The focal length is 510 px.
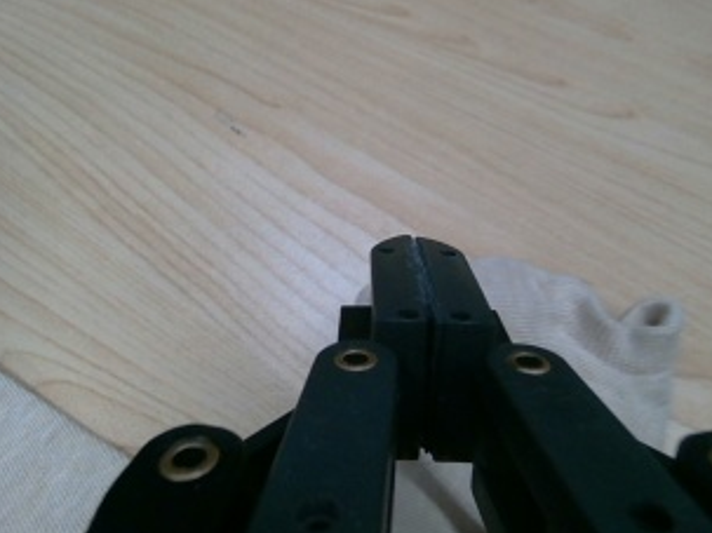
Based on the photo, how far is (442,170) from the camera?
19.3 centimetres

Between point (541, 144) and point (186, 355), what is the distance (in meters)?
0.155

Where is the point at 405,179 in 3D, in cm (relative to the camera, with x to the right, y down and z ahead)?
(1.8, -3.2, 19.0)

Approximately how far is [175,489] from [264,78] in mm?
196

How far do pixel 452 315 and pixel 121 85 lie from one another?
19.3 cm

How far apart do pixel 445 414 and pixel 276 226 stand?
110 mm

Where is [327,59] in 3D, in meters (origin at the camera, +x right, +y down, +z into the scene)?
(-0.012, -0.093, 0.228)

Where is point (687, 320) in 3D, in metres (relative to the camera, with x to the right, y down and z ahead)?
(0.106, 0.017, 0.160)

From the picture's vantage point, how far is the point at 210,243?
17.0 centimetres

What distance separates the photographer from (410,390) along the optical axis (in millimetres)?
81

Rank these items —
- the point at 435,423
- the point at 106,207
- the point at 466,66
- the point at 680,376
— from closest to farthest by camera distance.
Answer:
the point at 435,423 → the point at 680,376 → the point at 106,207 → the point at 466,66

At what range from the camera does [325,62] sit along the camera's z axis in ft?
0.747

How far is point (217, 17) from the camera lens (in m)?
0.243

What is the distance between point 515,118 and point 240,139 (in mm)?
113

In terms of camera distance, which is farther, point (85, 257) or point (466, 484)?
point (85, 257)

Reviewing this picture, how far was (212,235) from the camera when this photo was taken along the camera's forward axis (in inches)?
6.77

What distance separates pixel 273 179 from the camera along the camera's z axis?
18.7cm

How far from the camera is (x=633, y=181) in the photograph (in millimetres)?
194

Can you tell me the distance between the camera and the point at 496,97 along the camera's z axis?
218 mm

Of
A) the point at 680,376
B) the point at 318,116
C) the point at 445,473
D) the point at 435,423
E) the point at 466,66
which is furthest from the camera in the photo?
the point at 466,66

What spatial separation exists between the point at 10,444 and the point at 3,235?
0.242 ft

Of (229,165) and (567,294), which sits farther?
(229,165)
